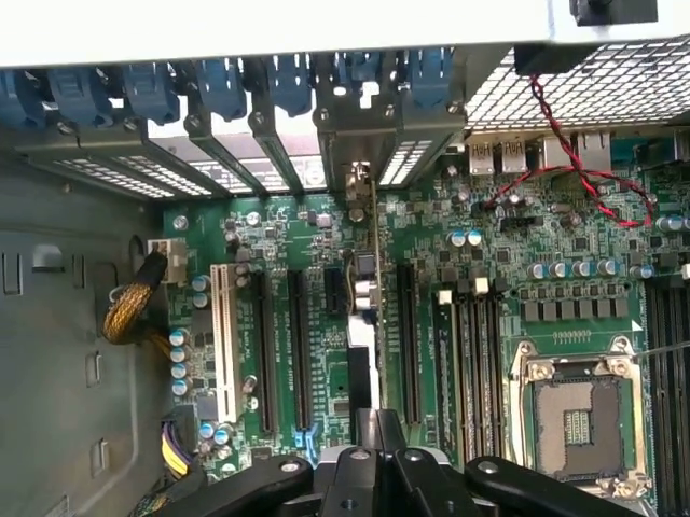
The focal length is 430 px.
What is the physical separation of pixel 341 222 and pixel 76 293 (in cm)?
13.5

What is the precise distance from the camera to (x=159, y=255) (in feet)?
0.655

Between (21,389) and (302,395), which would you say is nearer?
(21,389)

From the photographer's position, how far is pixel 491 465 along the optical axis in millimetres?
102

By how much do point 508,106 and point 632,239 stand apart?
0.429ft

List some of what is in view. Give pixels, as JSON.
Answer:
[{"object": "thin vertical strip", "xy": [375, 242]}]

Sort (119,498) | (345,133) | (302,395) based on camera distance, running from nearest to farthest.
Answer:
(345,133) < (119,498) < (302,395)

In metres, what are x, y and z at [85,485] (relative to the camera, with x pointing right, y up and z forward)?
(-0.106, -0.091, 0.172)

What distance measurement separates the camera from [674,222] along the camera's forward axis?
23.6cm

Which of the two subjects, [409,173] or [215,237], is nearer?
[409,173]

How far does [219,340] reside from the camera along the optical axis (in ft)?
0.754

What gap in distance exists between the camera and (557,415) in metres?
0.241

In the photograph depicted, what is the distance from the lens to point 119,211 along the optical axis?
0.689 feet

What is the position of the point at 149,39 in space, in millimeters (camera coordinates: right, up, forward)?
(-42, 49, 91)

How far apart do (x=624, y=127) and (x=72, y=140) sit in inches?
9.48

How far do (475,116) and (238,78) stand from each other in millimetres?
110

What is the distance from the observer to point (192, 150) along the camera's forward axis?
150mm

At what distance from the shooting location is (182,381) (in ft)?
0.767
